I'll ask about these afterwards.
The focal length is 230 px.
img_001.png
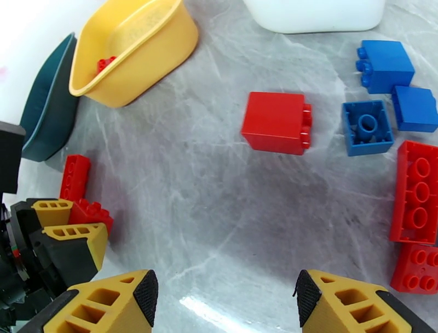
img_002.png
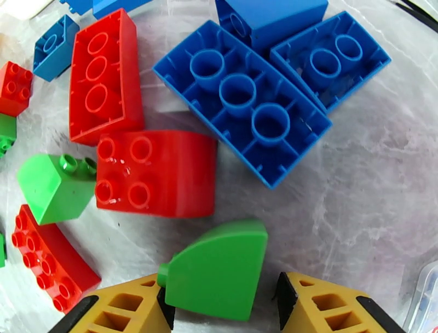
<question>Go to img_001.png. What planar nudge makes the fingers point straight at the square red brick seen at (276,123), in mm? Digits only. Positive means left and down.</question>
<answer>(-30, -45)</answer>
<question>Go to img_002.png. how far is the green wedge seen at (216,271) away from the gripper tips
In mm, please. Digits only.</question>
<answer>31</answer>
